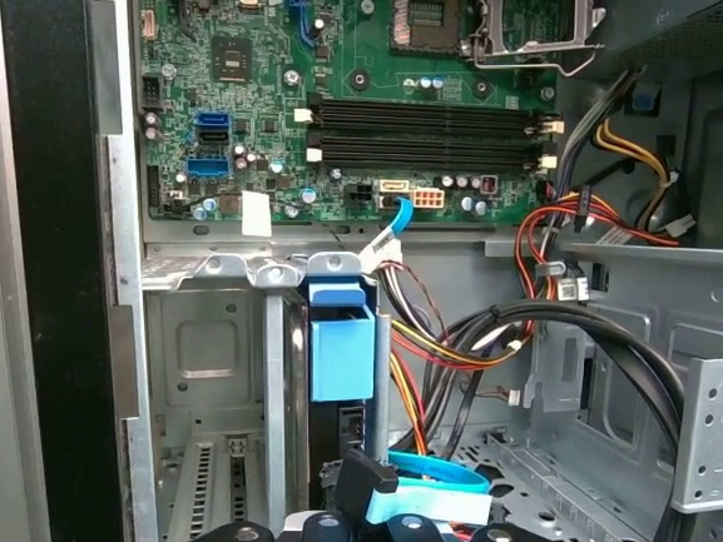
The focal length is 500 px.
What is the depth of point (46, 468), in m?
0.13
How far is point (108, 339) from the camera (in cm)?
13.1
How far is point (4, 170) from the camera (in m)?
0.28
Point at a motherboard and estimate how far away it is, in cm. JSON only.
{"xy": [332, 107], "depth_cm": 27.7}
